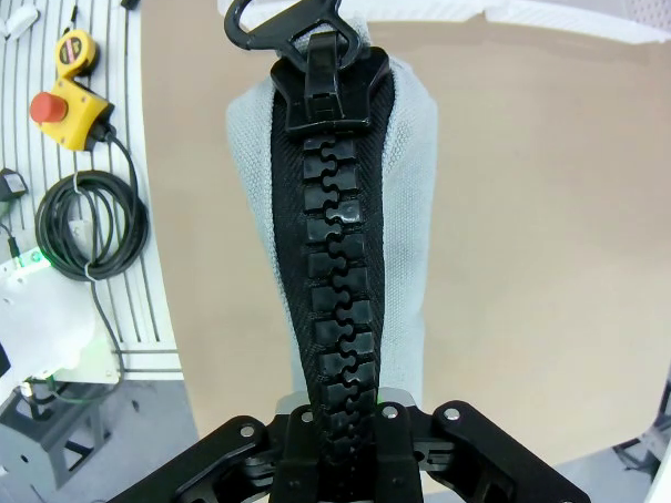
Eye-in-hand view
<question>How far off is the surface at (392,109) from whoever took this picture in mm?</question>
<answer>~100 millimeters</answer>
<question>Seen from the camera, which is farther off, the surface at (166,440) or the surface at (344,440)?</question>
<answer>the surface at (166,440)</answer>
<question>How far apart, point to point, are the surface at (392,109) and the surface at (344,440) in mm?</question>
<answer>~85 millimeters</answer>
